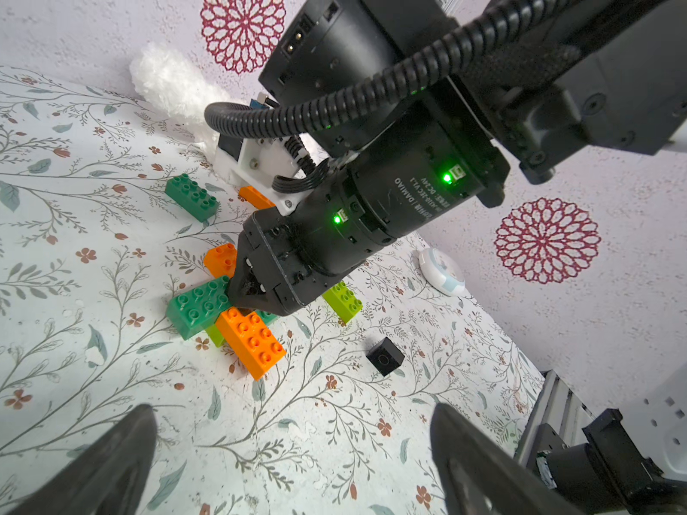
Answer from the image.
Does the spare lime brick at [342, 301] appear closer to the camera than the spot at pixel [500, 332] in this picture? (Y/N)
Y

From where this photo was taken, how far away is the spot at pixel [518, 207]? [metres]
Depth: 0.724 metres.

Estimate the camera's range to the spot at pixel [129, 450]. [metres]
The depth is 0.071 metres.

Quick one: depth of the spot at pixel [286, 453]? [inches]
Estimated at 9.6 inches.

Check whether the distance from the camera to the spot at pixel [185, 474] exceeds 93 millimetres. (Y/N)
Y

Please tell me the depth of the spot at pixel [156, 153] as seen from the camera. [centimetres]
Somewhere near 37.9 centimetres.

